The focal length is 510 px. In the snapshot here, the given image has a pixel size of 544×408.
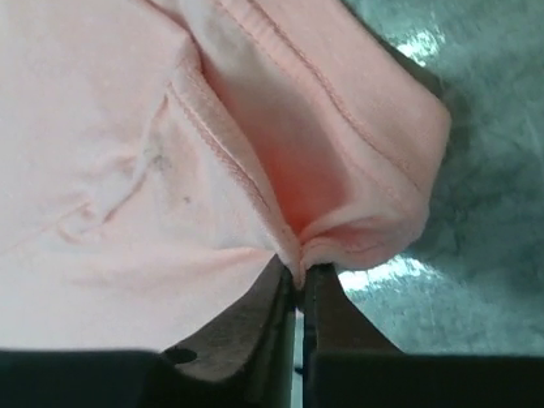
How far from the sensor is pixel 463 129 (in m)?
0.129

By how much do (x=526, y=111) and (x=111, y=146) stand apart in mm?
144

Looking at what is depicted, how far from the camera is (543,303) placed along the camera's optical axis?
0.133 metres

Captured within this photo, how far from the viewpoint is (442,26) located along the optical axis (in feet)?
0.407

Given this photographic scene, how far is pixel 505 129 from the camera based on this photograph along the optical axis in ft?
0.406

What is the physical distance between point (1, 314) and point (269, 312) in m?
0.242

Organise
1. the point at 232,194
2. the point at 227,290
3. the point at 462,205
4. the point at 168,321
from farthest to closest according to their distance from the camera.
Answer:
1. the point at 168,321
2. the point at 227,290
3. the point at 232,194
4. the point at 462,205

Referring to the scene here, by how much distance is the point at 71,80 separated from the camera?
0.647 feet

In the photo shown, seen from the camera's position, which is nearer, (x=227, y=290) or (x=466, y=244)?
(x=466, y=244)

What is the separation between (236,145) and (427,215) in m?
0.062

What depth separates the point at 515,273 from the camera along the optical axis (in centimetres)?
13.4

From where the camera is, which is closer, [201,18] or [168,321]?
[201,18]

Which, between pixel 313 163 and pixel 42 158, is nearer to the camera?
pixel 313 163

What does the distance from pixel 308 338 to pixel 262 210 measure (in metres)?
0.075

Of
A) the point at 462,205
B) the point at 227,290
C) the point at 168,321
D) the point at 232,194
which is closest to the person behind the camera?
the point at 462,205

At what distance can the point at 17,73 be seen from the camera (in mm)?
213

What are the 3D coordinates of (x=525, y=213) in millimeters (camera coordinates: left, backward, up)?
(-66, -128, -2)

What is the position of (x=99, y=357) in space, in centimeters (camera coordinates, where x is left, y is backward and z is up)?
(1.1, -3.5, -1.0)

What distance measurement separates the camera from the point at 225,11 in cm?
15.1

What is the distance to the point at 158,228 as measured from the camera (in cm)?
19.8

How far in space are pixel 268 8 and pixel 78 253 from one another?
14.0 centimetres

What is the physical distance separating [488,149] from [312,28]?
5.8 cm

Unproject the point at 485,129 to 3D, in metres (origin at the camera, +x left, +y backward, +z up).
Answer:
(-0.055, -0.126, 0.019)
